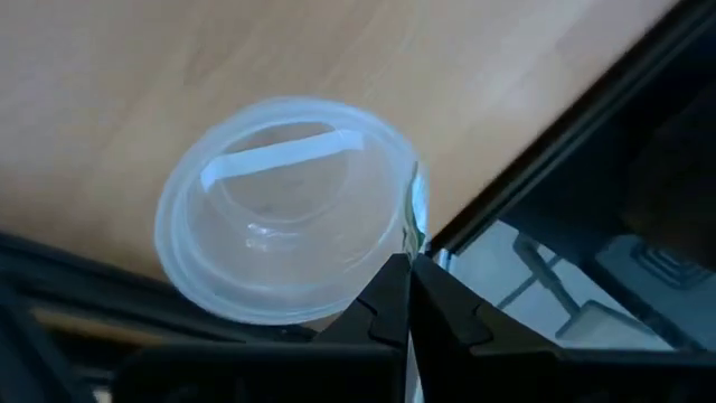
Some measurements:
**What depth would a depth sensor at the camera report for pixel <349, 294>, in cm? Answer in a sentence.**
Along the camera's viewing axis, pixel <349, 294> is 18.4 cm out.

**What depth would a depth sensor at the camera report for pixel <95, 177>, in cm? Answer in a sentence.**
Along the camera's viewing axis, pixel <95, 177> is 16.0 cm out.

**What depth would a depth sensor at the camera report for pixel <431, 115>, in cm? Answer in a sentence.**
Along the camera's viewing axis, pixel <431, 115> is 19.6 cm out.

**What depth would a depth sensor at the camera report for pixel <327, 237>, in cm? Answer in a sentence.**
Along the camera's viewing axis, pixel <327, 237> is 19.5 cm out.

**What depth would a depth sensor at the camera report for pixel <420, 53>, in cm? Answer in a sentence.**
Along the camera's viewing axis, pixel <420, 53> is 17.4 cm out.

